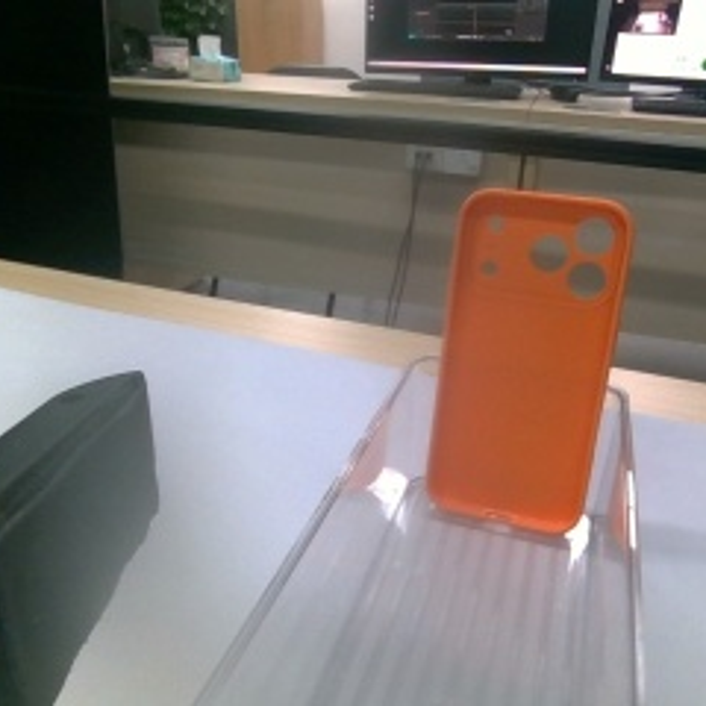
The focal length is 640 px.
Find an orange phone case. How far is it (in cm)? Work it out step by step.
Pixel: (542, 242)
Endpoints: (498, 518), (551, 195)
Size in pixels = sqrt((551 - 498)^2 + (518 - 195)^2) = 327 px
Actual size ≈ 15.1 cm
Distance = focal length * actual size / size in pixels = 640 * 15.1 / 327 = 29.6 cm
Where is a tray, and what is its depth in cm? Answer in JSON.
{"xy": [428, 610], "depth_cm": 26.0}
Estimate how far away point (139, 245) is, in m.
1.76
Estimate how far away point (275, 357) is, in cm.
45.2
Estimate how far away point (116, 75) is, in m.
1.73
